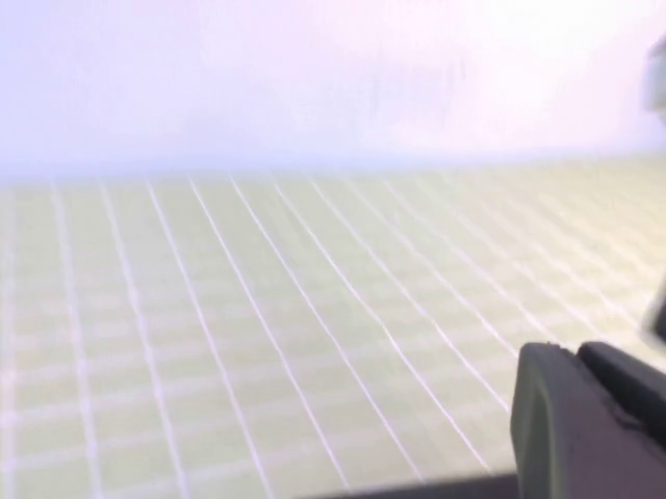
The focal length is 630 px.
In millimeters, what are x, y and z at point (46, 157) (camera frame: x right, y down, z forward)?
(-304, -109, 681)

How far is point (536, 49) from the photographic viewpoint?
0.825 m

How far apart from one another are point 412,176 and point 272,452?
0.501 meters

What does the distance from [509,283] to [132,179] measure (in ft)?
1.435

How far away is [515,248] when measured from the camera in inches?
26.82

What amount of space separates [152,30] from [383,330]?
1.265 ft

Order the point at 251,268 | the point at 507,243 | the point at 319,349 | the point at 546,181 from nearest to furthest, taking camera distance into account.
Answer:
the point at 319,349 → the point at 251,268 → the point at 507,243 → the point at 546,181

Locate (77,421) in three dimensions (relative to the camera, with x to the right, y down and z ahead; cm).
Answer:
(-16.8, 11.0, 42.5)

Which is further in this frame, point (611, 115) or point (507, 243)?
point (611, 115)

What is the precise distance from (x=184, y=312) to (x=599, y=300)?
38.7cm

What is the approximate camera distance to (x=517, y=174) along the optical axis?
86.8cm

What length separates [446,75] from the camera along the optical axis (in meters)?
0.802

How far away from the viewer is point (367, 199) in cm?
76.4

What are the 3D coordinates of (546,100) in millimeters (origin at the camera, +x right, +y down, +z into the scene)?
(303, -220, 880)

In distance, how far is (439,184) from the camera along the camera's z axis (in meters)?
0.817

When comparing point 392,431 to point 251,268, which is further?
point 251,268

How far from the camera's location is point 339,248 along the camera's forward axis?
658mm

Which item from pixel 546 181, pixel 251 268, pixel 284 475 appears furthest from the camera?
pixel 546 181

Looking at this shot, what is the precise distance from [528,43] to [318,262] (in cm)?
42.9

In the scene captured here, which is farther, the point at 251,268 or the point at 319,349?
the point at 251,268

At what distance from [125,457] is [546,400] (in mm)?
366

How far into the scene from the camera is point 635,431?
0.270 ft

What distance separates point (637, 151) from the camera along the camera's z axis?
0.982m
